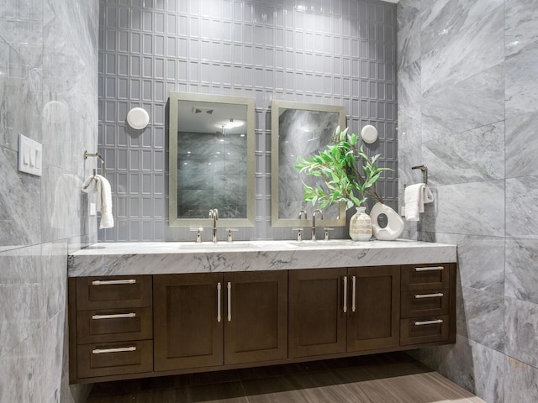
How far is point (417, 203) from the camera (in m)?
2.590
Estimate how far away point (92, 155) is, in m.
2.113
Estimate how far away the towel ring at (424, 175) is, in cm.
269.1
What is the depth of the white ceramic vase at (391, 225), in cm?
279.7
